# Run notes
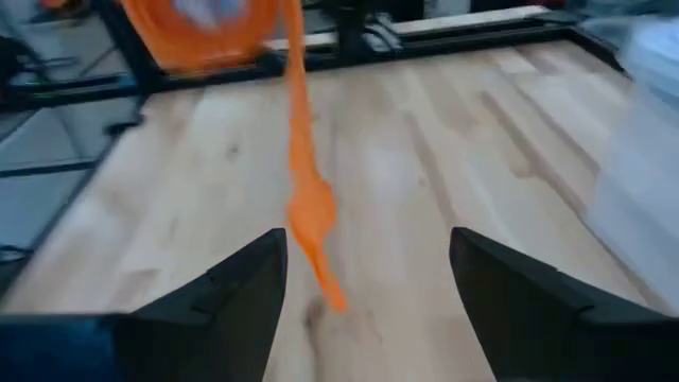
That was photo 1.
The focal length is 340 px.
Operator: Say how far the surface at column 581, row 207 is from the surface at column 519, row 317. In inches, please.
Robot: 11.8 inches
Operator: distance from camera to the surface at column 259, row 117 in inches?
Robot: 19.6 inches
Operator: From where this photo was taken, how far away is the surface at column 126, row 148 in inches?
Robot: 18.7 inches
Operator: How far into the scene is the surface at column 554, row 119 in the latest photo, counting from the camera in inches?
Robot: 16.3 inches
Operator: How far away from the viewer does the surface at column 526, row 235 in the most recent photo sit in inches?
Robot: 11.5 inches
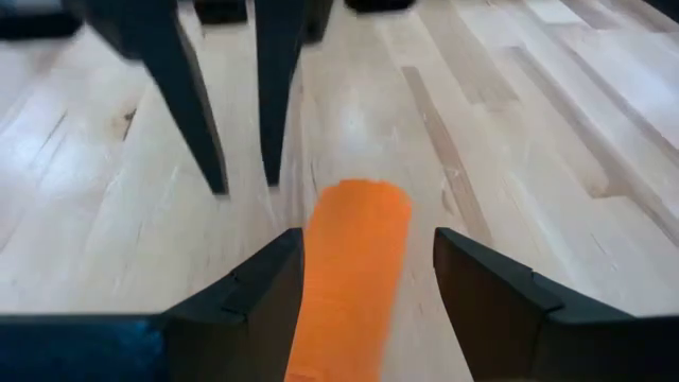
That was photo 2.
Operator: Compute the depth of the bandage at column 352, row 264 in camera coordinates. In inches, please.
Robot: 6.2 inches
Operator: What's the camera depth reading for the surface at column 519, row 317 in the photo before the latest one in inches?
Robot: 2.9 inches
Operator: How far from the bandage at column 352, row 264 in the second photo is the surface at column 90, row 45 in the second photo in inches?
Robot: 13.3 inches
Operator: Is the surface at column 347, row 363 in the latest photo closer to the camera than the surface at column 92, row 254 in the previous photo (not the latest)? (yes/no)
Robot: yes
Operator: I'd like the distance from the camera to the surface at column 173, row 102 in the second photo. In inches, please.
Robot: 4.6 inches
